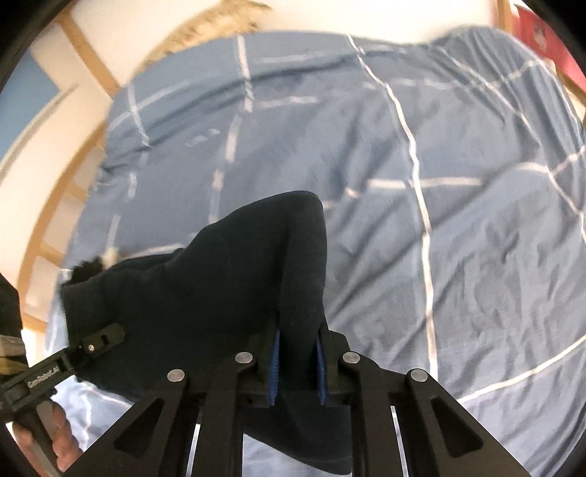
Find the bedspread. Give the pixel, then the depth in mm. column 440, row 184, 259 mm
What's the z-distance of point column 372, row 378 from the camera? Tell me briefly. The camera is 62 mm from point column 372, row 378.
